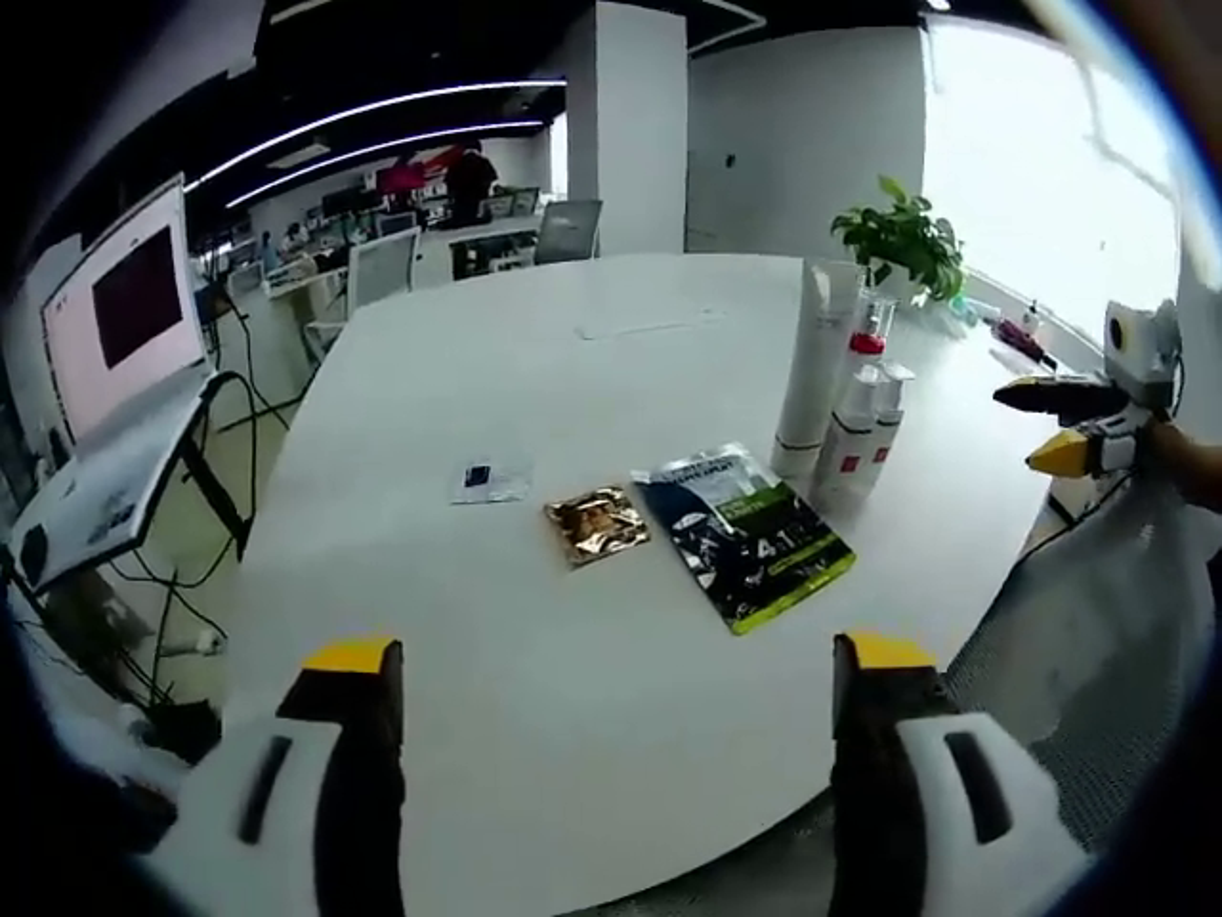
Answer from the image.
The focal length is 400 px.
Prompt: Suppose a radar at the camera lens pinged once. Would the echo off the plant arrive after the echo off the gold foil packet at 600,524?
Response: yes

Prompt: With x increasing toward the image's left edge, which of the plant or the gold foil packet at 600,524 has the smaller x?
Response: the plant

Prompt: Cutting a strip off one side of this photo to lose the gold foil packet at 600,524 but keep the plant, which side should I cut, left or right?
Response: left

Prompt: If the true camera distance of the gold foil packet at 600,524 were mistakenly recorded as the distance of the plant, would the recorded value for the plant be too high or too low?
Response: too low

